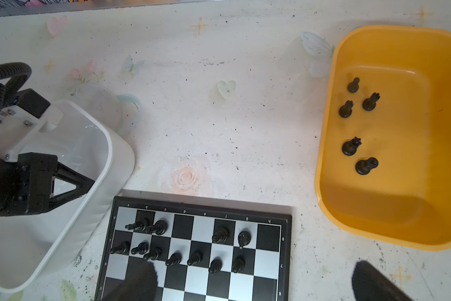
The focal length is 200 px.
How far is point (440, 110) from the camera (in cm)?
27.5
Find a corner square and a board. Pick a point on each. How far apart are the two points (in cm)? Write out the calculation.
Corner square: pixel (269, 232), depth: about 28.0 cm
Board: pixel (225, 299), depth: about 27.3 cm
Gap across the image: about 10.1 cm
Depth gap = 28.0 - 27.3 = 0.7 cm
Straight-line distance = sqrt(gap across the image^2 + depth gap^2) = sqrt(10.1^2 + 0.7^2) = 10.1 cm
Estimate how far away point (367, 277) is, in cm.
8.1
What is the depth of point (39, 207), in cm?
23.0
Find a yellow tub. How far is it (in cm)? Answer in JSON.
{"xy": [411, 204], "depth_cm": 27.2}
